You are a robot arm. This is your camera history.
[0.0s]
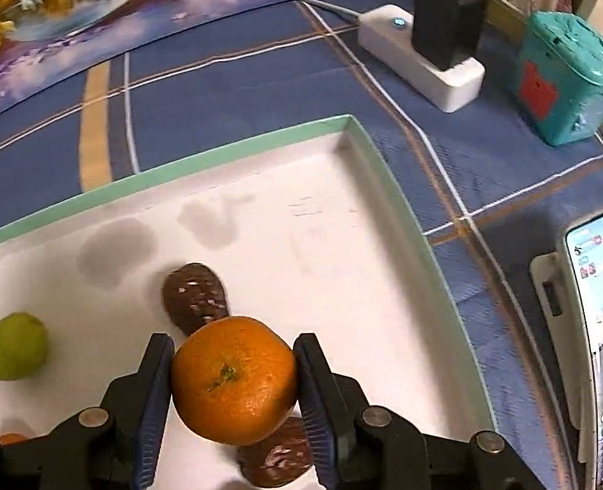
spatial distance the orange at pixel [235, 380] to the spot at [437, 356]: 0.139 m
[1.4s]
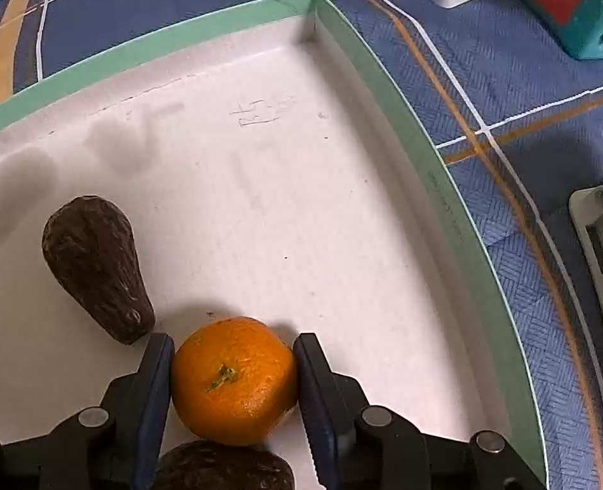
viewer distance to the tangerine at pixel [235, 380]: 0.096 m
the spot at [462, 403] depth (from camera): 0.125 m
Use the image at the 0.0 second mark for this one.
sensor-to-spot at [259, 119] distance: 0.281 m
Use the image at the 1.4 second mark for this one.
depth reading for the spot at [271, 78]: 0.170 m
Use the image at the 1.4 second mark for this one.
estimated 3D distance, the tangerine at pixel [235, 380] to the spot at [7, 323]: 0.115 m
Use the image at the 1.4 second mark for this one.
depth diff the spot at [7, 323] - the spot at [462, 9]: -0.063 m
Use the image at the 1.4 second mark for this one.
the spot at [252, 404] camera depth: 0.095 m
